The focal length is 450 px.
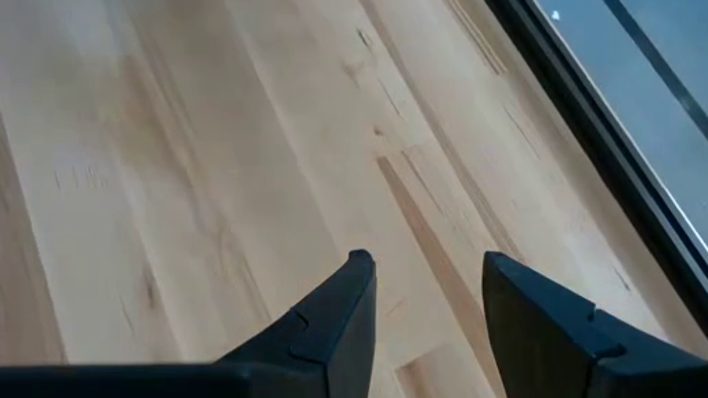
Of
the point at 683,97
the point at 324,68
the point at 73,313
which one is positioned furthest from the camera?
the point at 683,97

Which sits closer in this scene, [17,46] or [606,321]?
[606,321]

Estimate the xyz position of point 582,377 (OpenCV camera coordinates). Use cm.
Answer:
(3.1, 2.5, 5.9)

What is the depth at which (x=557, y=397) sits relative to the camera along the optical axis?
0.218ft

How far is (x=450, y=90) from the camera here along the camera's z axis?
29.9 cm

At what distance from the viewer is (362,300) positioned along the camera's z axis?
0.258ft

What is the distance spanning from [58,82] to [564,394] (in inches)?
11.67

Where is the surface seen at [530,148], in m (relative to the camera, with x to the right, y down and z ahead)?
(0.118, -0.034, 0.290)

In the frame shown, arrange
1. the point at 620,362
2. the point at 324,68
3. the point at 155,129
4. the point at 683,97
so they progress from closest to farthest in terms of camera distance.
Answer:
the point at 620,362, the point at 155,129, the point at 324,68, the point at 683,97

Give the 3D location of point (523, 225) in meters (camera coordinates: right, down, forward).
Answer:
(0.105, 0.017, 0.269)

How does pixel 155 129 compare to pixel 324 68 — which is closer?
pixel 155 129

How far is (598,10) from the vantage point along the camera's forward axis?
5.254ft

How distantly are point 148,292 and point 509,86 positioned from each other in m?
0.26

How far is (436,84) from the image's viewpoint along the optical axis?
298mm

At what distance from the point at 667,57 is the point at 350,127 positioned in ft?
5.97

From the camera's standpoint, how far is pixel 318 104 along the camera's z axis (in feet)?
0.92

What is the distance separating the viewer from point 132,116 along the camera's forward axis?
10.35 inches

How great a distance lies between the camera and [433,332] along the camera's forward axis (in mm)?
240

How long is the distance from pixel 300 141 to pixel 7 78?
162mm

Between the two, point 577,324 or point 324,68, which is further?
point 324,68

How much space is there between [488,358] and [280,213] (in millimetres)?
139

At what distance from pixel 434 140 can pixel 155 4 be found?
19.7 cm

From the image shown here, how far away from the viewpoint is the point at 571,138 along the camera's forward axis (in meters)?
0.30
